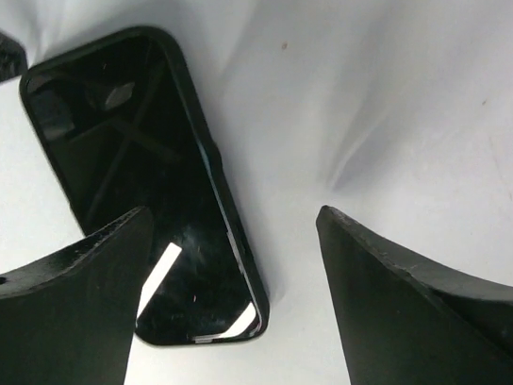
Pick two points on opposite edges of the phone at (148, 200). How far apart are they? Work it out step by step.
Physical size ≈ 15.3 cm
Edge pixels: (90, 44), (202, 342)
Apparent size = √((202 − 90)² + (342 − 44)²) = 318 px
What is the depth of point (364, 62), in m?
0.140
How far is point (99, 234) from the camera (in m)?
0.110
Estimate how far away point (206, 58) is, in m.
0.152
